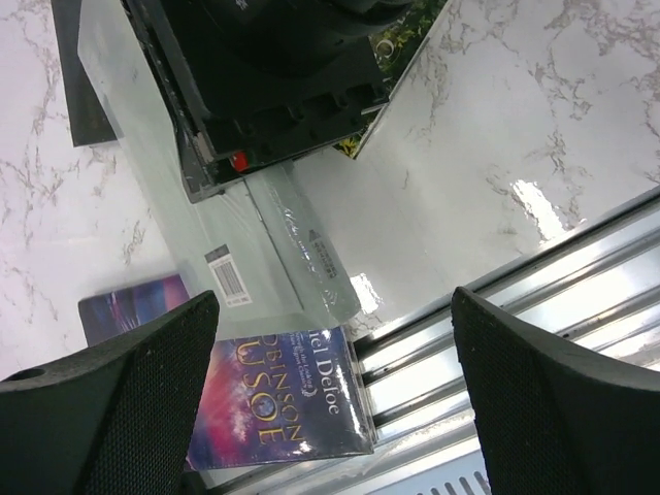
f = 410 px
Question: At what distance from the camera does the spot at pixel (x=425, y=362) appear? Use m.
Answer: 0.274 meters

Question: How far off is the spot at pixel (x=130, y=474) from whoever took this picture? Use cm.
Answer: 8.8 centimeters

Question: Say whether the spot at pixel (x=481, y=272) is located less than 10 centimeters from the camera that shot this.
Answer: no

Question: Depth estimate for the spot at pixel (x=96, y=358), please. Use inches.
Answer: 3.4 inches

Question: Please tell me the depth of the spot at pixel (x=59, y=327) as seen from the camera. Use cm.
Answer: 36.2 centimeters

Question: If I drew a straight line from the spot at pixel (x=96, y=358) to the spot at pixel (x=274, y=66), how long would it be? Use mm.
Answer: 92 millimeters

